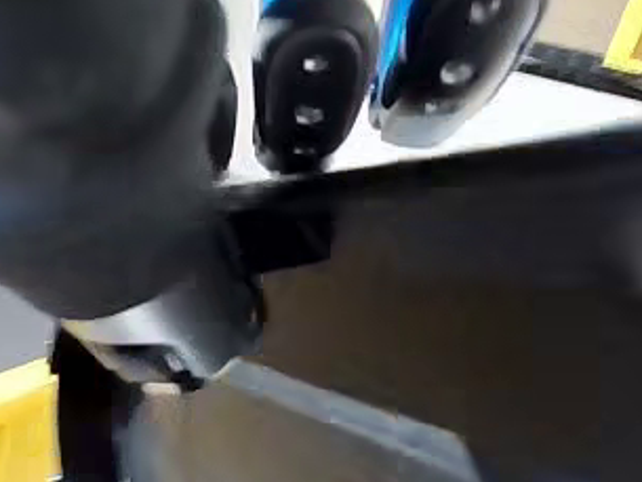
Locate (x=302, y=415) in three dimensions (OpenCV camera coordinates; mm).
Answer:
(-5, 39, 143)

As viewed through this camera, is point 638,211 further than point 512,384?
No

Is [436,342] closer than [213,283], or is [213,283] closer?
[213,283]

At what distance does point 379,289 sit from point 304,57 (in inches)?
1.69

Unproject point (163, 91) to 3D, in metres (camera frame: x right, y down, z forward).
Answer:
(-0.016, -0.015, 0.061)

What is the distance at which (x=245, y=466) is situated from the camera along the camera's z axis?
0.512 ft

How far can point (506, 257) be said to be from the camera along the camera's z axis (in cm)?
10.2

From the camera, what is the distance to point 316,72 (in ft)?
0.350

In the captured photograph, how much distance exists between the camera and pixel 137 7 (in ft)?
0.183

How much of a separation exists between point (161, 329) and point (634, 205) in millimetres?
66

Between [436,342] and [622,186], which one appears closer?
[622,186]

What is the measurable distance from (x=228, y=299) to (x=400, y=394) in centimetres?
5.1

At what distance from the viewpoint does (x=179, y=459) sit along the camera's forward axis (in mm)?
167

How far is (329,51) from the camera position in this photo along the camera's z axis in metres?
0.104

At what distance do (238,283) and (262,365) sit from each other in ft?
0.175

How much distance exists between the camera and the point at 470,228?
0.101 metres

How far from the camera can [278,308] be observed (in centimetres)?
13.0
